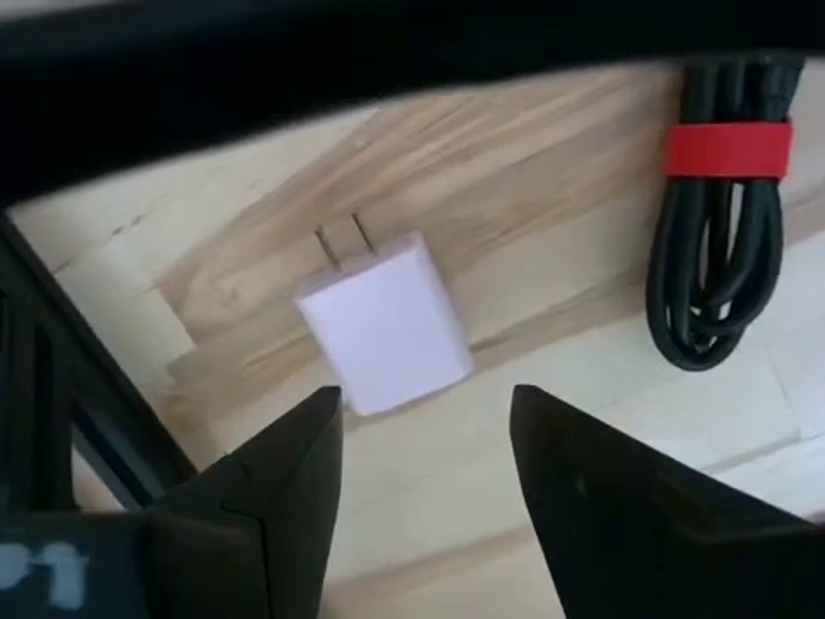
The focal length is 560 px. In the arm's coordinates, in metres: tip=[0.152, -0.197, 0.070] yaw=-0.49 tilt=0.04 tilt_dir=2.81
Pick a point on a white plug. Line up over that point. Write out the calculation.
White plug: at (387, 322)
Going straight down, the gripper lands at: (423, 305)
Gap right in the picture ≈ -0.011 m
Gap up in the picture ≈ -0.005 m
Picture right, in the arm's axes = (cos(yaw), sin(yaw)) = (cos(-0.49), sin(-0.49)) = (0.882, -0.471)
Picture up, in the arm's axes = (-sin(yaw), cos(yaw)) = (0.471, 0.882)
Move = gap right · picture right + gap up · picture up = -0.011 · (0.882, -0.471) + (-0.005) · (0.471, 0.882) = (-0.012, 0.001) m
Target = tip + move = (0.152, -0.197) + (-0.012, 0.001) = (0.140, -0.196) m
Length of the move = √((-0.012)² + 0.001²) = 0.012 m
Lined up to begin with (within 0.02 m)? 0.012 < 0.02, so yes
